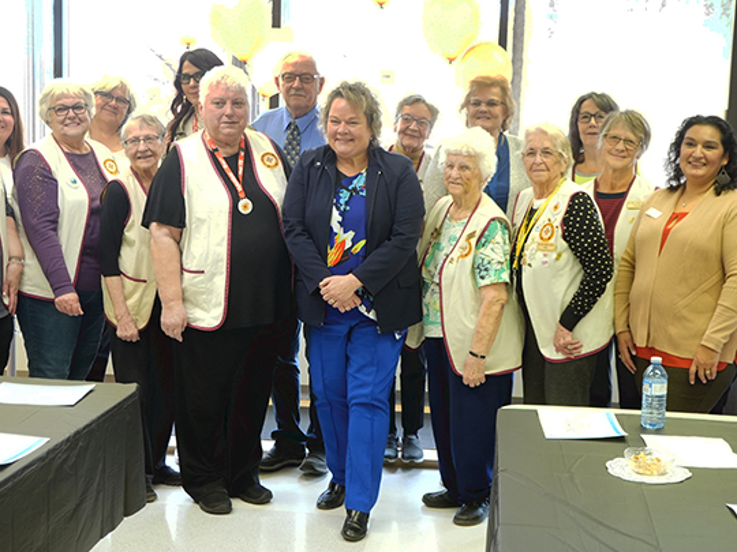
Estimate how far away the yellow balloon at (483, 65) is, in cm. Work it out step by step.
Edge pixels: (454, 65), (512, 65)
Real size ≈ 31.0 cm
Apparent size = 512 − 454 = 58 px
Focal length ≈ 760 px
Depth = focal length × real size ÷ apparent size = 760 × 31.0 ÷ 58 = 406.2 cm
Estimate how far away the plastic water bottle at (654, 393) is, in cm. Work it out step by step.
Edge pixels: (657, 356), (651, 430)
Real size ≈ 18.9 cm
Apparent size = √((657 − 651)² + (430 − 356)²) = 74 px
Depth = focal length × real size ÷ apparent size = 760 × 18.9 ÷ 74 = 194.1 cm
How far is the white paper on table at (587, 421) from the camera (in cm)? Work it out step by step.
Edge pixels: (539, 423), (620, 425)
Real size ≈ 21.1 cm
Apparent size = √((620 − 539)² + (425 − 423)²) = 81 px
Depth = focal length × real size ÷ apparent size = 760 × 21.1 ÷ 81 = 198.0 cm
